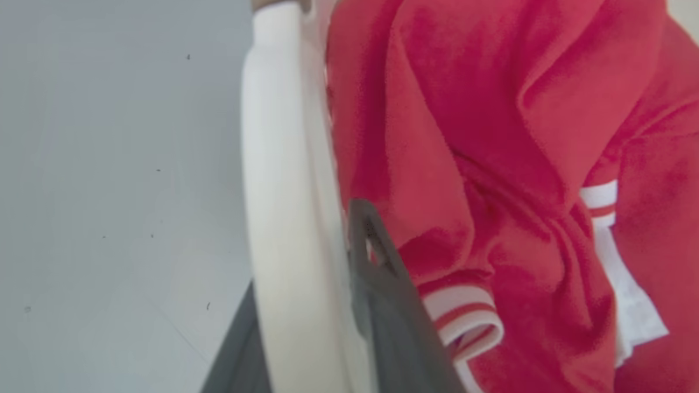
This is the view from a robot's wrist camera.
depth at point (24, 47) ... 229 millimeters.
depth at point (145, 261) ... 234 millimeters.
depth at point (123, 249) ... 233 millimeters.
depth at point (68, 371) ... 230 millimeters.
